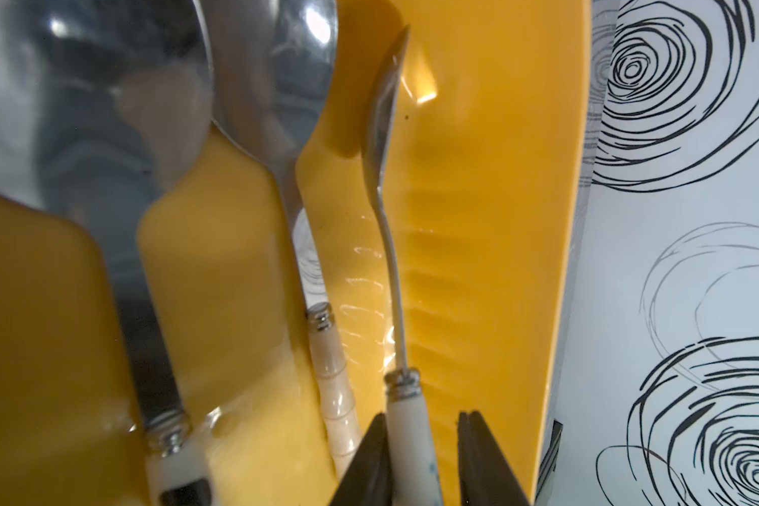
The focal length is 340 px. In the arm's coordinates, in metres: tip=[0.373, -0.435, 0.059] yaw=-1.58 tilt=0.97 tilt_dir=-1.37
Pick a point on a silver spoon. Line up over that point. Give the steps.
Silver spoon: pixel (417, 492)
Where the gripper would land: (344, 377)
Gap right in the picture ≈ -0.019 m (measured parallel to the ground, though from here the point appears right of the landing spot)
Gap up in the picture ≈ 0.007 m (measured parallel to the ground, though from here the point appears below the landing spot)
Picture right, in the arm's axes = (cos(yaw), sin(yaw)) = (cos(-1.58), sin(-1.58)) = (-0.009, -1.000)
Picture up, in the arm's axes = (-sin(yaw), cos(yaw)) = (1.000, -0.009)
Move = gap right * picture right + gap up * picture up = -0.019 * (-0.009, -1.000) + 0.007 * (1.000, -0.009) = (0.007, 0.019) m
New position = tip + move = (0.373, -0.435) + (0.007, 0.019) = (0.380, -0.416) m
Distance to move = sqrt(0.007^2 + 0.019^2) = 0.02025 m
Lined up already (within 0.02 m)? 0.02025 >= 0.02, so no
